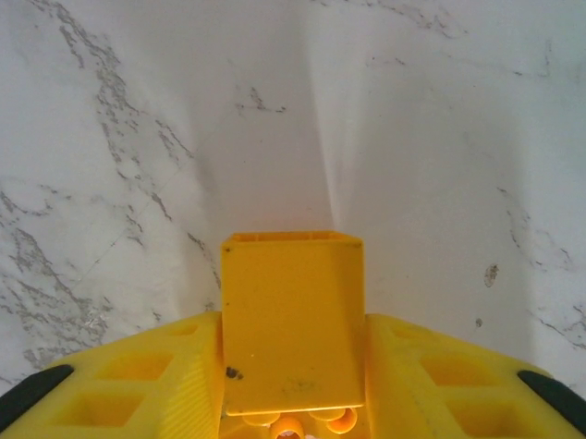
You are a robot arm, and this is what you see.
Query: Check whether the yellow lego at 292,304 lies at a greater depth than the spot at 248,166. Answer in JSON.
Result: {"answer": false}
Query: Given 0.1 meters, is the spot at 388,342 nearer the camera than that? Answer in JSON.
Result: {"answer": true}
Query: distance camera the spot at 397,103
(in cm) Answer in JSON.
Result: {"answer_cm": 11.3}
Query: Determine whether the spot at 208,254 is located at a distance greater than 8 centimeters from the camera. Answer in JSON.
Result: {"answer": true}
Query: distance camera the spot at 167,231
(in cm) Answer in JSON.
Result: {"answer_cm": 10.7}
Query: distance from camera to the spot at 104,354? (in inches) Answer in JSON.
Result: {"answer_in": 2.7}
